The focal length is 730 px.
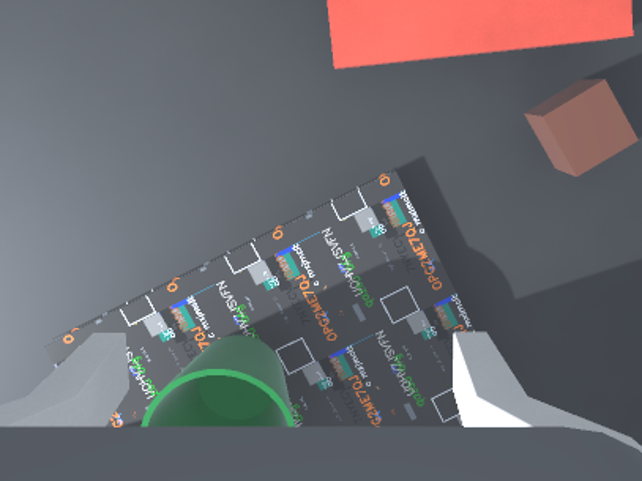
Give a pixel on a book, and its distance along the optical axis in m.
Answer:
(316, 309), 0.419 m

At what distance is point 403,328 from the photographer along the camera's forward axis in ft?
1.38

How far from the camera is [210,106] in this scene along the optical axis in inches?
16.06

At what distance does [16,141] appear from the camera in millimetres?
414

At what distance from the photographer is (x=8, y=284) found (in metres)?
0.43

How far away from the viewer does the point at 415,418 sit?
43.2 cm

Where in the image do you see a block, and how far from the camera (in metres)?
(581, 126), 0.371 metres

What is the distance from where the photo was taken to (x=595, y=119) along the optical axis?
0.37 m

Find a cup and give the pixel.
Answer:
[224,391]

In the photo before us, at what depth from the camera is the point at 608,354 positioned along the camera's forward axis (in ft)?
1.43

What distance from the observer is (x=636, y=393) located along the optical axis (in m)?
0.44
